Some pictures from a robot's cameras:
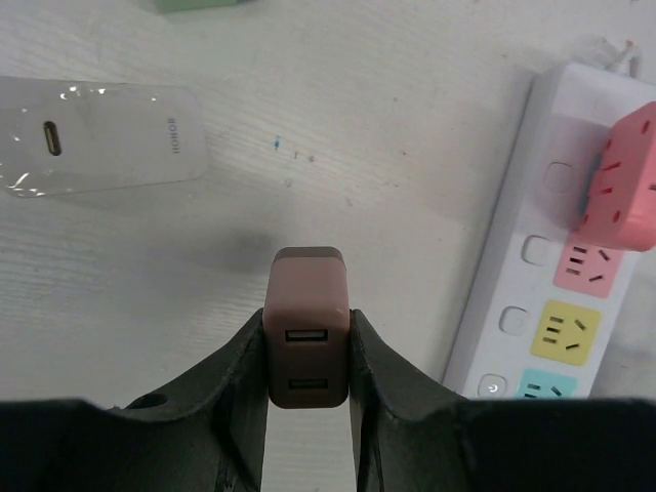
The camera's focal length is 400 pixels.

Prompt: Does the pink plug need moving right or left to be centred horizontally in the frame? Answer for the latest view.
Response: left

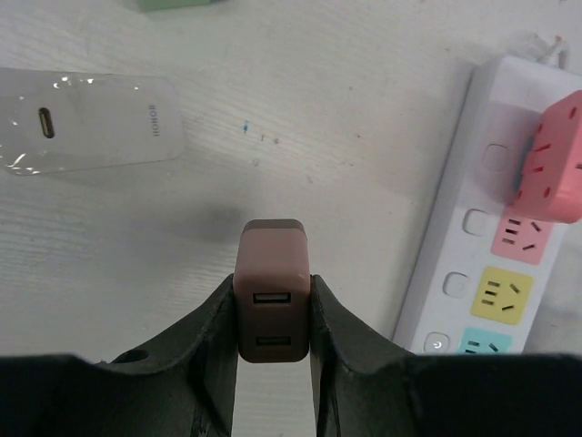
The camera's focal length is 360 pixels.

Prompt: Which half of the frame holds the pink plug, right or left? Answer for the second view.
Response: right

